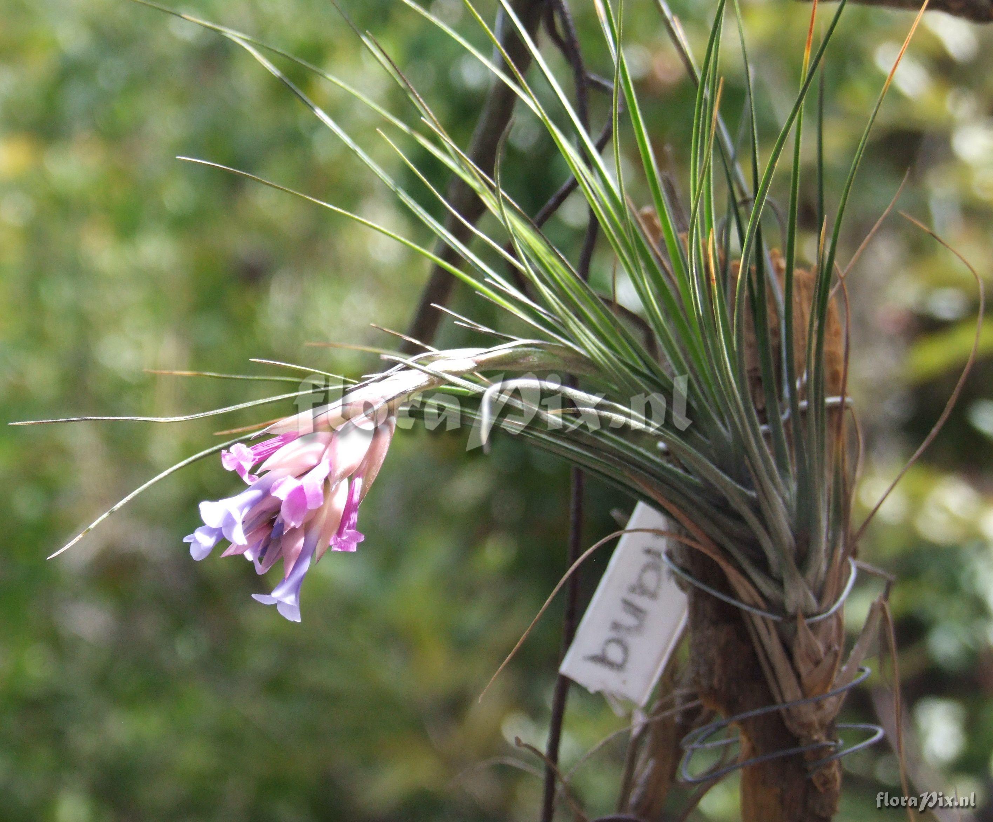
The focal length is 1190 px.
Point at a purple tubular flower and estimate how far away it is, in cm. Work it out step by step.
Location: (296, 500)
Endpoints: (195, 558), (391, 415)
Size in the image = √((391 − 195)² + (558 − 415)²) = 243 px
True size ≈ 5.3 cm
Depth = focal length × true size / size in the image = 1190 × 5.3 / 243 = 26.0 cm
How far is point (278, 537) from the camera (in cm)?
26.6
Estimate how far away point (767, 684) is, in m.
0.354
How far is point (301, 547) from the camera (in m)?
0.263
